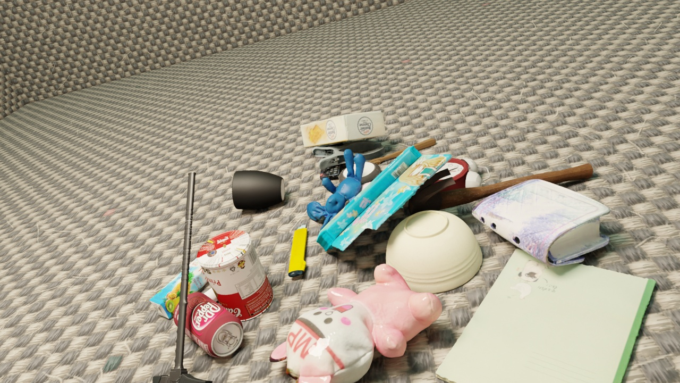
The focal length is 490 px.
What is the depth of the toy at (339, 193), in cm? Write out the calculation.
Edge pixels: (363, 156), (311, 219)
True size across the view ≈ 15.8 cm
Apparent size = √((363 − 311)² + (219 − 156)²) = 82 px
Depth = focal length × true size ÷ apparent size = 490 × 15.8 ÷ 82 = 94.4 cm
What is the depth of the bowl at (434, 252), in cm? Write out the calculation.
Edge pixels: (385, 252), (482, 252)
True size across the view ≈ 14.9 cm
Apparent size = 482 − 385 = 97 px
Depth = focal length × true size ÷ apparent size = 490 × 14.9 ÷ 97 = 75.3 cm
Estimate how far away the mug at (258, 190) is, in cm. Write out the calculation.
Edge pixels: (231, 190), (284, 190)
True size across the view ≈ 11.5 cm
Apparent size = 284 − 231 = 53 px
Depth = focal length × true size ÷ apparent size = 490 × 11.5 ÷ 53 = 106.3 cm
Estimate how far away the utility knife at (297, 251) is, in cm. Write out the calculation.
Edge pixels: (301, 225), (296, 277)
True size across the view ≈ 9.3 cm
Apparent size = √((301 − 296)² + (277 − 225)²) = 52 px
Depth = focal length × true size ÷ apparent size = 490 × 9.3 ÷ 52 = 87.6 cm
